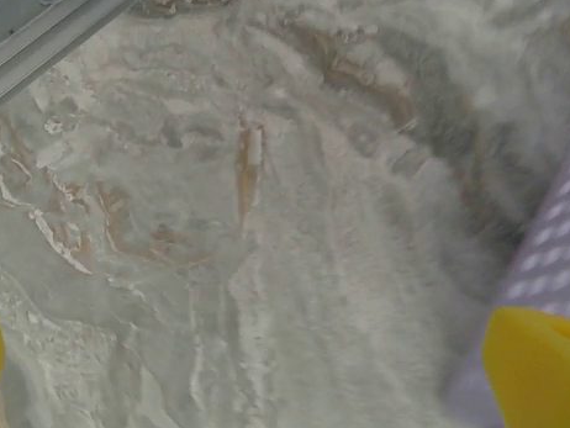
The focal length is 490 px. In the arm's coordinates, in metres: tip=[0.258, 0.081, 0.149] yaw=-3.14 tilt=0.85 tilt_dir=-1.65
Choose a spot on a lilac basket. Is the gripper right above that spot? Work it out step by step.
Lilac basket: pixel (566, 270)
Spot straight below the gripper: (214, 347)
Error right in the picture ≈ 0.128 m
Error up in the picture ≈ 0.026 m
Picture right, in the arm's axes = (cos(yaw), sin(yaw)) = (cos(-3.14), sin(-3.14)) = (-1.000, -0.002)
Picture up, in the arm's axes = (-sin(yaw), cos(yaw)) = (0.002, -1.000)
Move = error right × picture right + error up × picture up = 0.128 × (-1.000, -0.002) + 0.026 × (0.002, -1.000) = (-0.128, -0.026) m
Target = tip + move = (0.258, 0.081) + (-0.128, -0.026) = (0.130, 0.055) m
Length of the move = √((-0.128)² + (-0.026)²) = 0.131 m
Lined up (within 0.02 m)? 0.131 ≥ 0.02, so no
